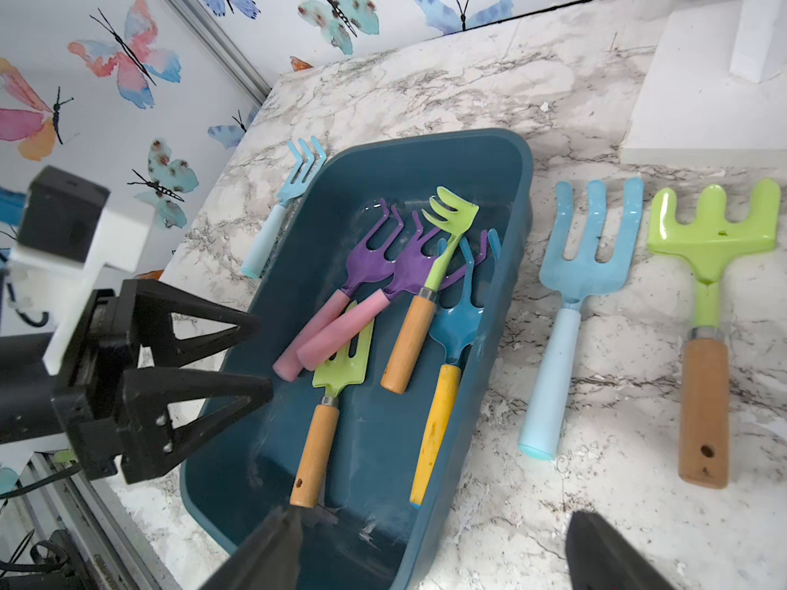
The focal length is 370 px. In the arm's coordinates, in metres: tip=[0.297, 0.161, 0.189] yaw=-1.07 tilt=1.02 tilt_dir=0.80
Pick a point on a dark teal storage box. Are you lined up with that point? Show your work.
Dark teal storage box: pixel (370, 548)
Going straight down, the gripper lands at: (545, 539)
Offset right in the picture ≈ -0.130 m
Offset up in the picture ≈ -0.007 m
Picture right, in the arm's axes = (cos(yaw), sin(yaw)) = (cos(-1.07), sin(-1.07)) = (0.480, -0.877)
Picture up, in the arm's axes = (-sin(yaw), cos(yaw)) = (0.877, 0.480)
Move = offset right * picture right + offset up * picture up = -0.130 * (0.480, -0.877) + (-0.007) * (0.877, 0.480) = (-0.069, 0.111) m
Goal = tip + move = (0.297, 0.161) + (-0.069, 0.111) = (0.228, 0.272) m
Distance to move = sqrt((-0.069)^2 + 0.111^2) = 0.131 m
Lined up (within 0.02 m)? 0.131 >= 0.02, so no
